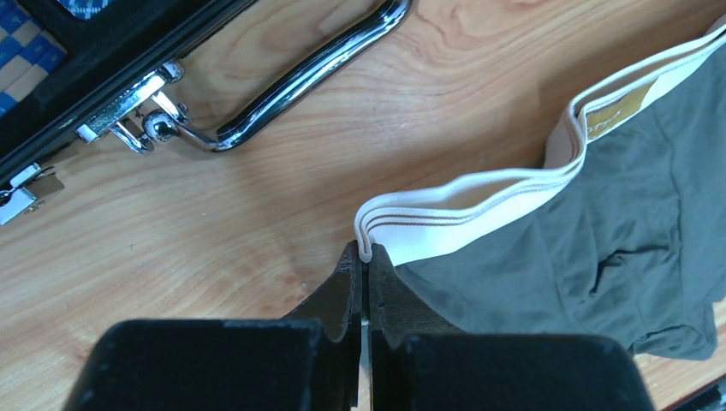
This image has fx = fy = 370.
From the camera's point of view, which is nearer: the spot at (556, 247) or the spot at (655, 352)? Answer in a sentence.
That's the spot at (556, 247).
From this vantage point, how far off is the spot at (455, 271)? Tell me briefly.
About 20.1 centimetres from the camera.
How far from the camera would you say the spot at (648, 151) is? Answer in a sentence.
It's 20.3 centimetres away.
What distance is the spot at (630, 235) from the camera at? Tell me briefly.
About 22.3 centimetres.
